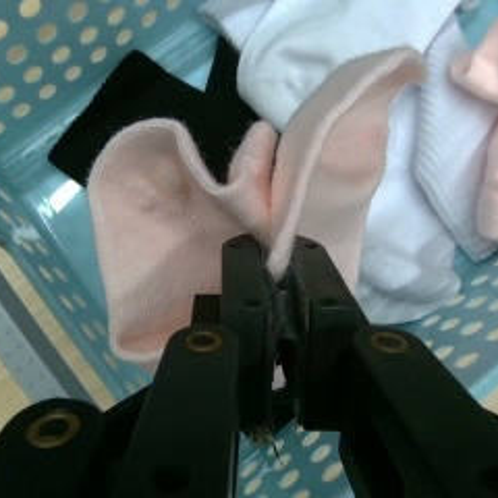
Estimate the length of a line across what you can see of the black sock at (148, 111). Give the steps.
Real size ≈ 8.3 cm
Opposite edges: (79, 115), (247, 107)
Size in pixels = √((247 − 79)² + (115 − 107)²) = 168 px
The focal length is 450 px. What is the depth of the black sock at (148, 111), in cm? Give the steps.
Depth = focal length × real size / size in pixels = 450 × 8.3 / 168 = 22.2 cm
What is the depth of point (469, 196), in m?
0.215
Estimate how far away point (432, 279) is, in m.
0.206
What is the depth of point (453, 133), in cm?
21.4
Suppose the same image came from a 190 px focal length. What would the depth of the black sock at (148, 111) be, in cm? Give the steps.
Depth = focal length × real size / size in pixels = 190 × 8.3 / 168 = 9.4 cm
